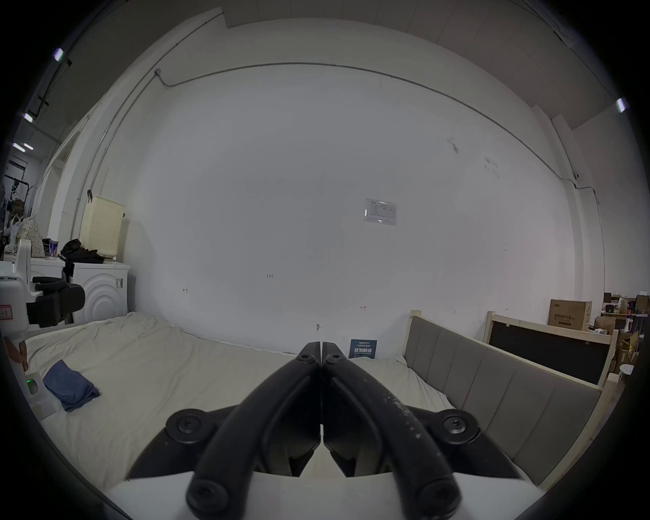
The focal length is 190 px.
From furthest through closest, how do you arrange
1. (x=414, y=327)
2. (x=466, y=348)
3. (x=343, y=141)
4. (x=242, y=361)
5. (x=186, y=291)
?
1. (x=343, y=141)
2. (x=186, y=291)
3. (x=414, y=327)
4. (x=242, y=361)
5. (x=466, y=348)

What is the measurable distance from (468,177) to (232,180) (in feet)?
6.34

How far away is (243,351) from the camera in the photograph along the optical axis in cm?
97.6

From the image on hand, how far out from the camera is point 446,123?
132.8 centimetres

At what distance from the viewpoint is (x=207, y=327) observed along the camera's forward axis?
1.12 metres

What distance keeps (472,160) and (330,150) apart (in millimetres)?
1371

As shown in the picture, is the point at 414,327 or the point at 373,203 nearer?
the point at 414,327

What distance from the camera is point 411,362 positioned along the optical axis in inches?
36.75

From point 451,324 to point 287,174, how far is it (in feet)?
5.27

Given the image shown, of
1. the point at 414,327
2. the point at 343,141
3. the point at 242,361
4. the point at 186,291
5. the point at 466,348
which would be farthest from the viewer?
the point at 343,141

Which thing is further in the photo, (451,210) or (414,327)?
(451,210)

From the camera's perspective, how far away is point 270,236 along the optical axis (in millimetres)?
1184

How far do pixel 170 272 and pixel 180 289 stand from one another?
168 mm

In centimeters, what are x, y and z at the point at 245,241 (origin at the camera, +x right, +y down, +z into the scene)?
(-51.5, -12.3, 117.3)

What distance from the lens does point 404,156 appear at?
4.160ft

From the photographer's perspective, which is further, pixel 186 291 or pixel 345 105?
pixel 345 105

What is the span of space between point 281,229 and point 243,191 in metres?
0.39

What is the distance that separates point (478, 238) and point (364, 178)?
41.91 inches

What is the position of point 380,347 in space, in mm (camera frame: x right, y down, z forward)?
(365, 576, 1166)

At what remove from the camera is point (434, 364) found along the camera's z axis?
0.73m

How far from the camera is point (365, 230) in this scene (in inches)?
47.92

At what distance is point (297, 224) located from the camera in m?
1.20

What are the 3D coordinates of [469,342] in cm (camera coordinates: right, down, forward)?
(55.9, 31.6, 56.5)
